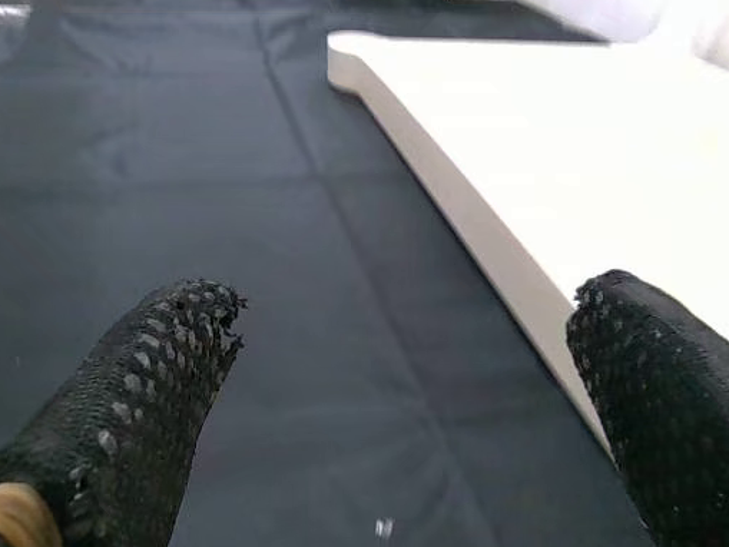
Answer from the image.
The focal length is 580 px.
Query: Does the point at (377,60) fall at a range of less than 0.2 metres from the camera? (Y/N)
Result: N
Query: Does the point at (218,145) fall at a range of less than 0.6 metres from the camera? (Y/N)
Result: Y
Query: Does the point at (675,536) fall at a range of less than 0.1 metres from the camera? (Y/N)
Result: Y
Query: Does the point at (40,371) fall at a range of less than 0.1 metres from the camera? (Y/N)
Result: N
